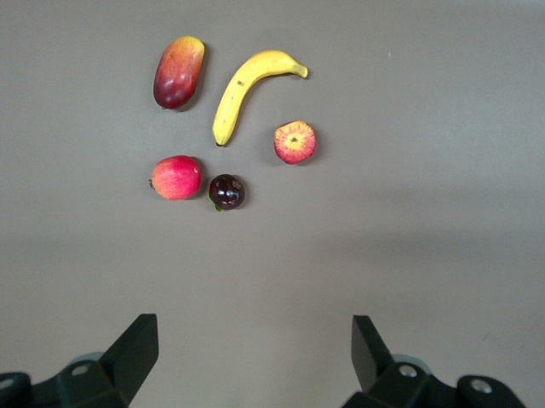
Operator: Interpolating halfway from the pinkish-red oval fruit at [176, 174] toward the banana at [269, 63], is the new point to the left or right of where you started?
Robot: Right
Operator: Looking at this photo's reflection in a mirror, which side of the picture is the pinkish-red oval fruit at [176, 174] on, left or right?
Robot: Right
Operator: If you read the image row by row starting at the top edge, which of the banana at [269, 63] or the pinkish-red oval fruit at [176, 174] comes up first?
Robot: The banana
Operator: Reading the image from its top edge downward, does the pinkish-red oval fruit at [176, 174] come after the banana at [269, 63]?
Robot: Yes
